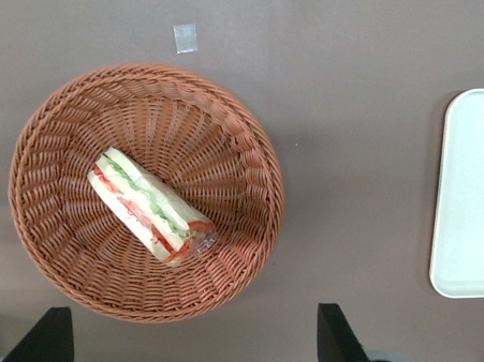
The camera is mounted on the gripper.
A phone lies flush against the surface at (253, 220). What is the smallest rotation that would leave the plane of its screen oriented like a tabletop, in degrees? Approx. 61 degrees.
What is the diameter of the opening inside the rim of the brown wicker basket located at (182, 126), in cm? Approx. 28 cm.
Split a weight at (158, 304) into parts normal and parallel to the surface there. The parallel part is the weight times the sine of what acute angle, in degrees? Approx. 62 degrees.
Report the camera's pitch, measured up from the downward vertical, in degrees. Approx. 16 degrees.
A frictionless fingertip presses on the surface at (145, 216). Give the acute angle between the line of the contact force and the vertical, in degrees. Approx. 39 degrees.
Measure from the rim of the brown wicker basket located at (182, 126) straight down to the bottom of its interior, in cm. Approx. 4 cm.
